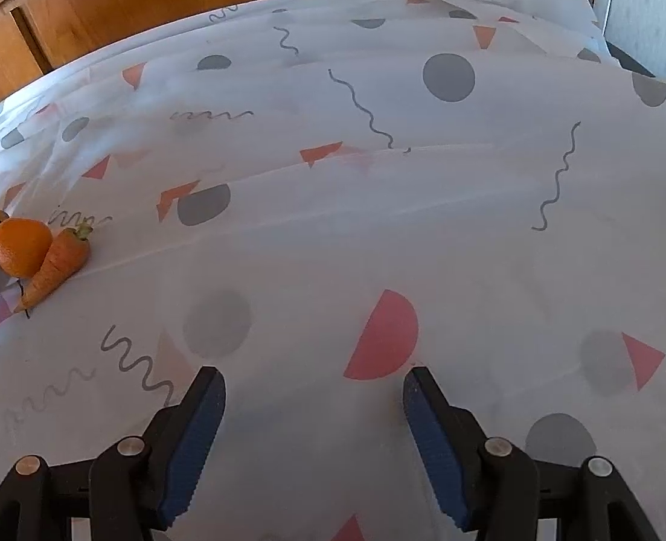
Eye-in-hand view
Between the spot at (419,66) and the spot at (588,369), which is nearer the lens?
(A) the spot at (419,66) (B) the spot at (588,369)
B
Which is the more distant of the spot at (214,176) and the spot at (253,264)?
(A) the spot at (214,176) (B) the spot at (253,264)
A
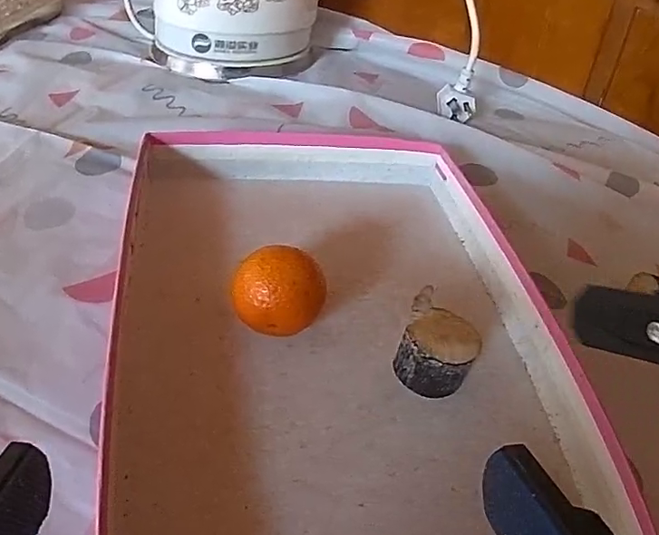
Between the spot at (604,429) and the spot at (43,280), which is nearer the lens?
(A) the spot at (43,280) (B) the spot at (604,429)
B
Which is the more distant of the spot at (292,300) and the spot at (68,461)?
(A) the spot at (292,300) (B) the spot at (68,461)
A
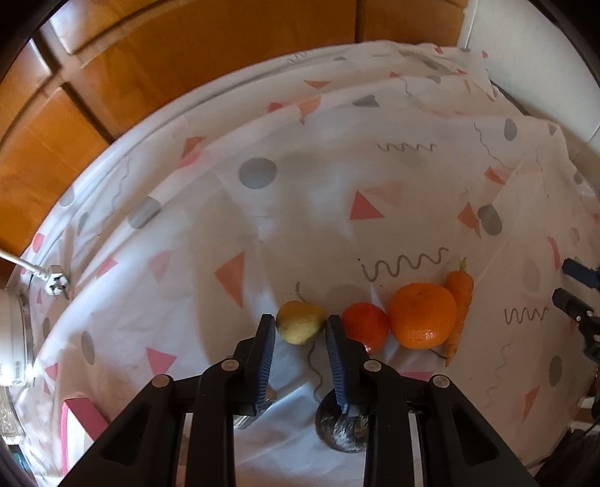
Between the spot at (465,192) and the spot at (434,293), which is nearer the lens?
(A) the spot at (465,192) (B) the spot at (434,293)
B
